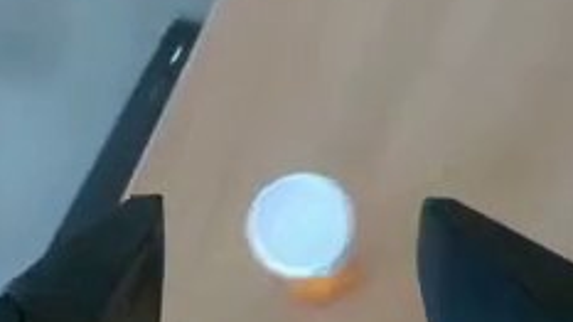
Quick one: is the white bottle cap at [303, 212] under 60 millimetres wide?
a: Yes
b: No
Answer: a
